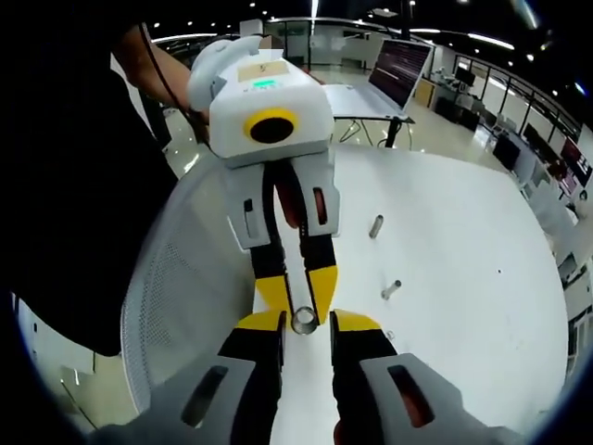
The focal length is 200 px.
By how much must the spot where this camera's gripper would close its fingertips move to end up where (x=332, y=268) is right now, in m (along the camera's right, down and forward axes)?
(0.015, -0.033, 0.006)

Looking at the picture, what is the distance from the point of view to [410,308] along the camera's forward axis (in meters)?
0.284

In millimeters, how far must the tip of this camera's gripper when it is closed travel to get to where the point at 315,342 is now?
178

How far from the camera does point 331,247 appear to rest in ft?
0.436

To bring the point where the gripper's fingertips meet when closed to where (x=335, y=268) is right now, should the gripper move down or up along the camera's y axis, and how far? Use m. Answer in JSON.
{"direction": "up", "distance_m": 0.033}

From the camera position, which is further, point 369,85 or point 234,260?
point 369,85

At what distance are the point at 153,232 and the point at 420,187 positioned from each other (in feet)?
1.974

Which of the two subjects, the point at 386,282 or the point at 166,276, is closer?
the point at 166,276

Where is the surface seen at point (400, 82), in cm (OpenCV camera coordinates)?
(28.2, -41.8, 40.5)

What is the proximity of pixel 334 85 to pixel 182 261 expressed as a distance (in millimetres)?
774

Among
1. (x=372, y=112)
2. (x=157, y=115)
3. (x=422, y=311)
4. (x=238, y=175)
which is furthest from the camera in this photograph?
(x=157, y=115)

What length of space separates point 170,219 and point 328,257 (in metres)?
0.235

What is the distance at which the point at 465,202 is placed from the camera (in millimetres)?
443

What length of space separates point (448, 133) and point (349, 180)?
145.26 inches

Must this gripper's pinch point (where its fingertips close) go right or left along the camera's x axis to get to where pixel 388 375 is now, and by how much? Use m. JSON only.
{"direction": "right", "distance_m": 0.024}

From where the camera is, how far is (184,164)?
75.14 inches

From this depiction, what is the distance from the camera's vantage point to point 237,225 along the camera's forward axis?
0.429 ft

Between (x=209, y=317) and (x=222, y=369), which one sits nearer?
(x=222, y=369)

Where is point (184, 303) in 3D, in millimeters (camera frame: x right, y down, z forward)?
(-187, 121, 251)

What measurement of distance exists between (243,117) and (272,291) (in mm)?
109

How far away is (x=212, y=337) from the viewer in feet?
0.931

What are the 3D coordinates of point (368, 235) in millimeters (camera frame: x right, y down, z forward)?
(129, 17, 379)

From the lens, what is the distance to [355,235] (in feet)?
1.246

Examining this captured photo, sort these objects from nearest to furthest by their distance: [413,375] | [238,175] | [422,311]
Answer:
[413,375] → [238,175] → [422,311]

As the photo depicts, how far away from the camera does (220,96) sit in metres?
0.072

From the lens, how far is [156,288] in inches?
7.68
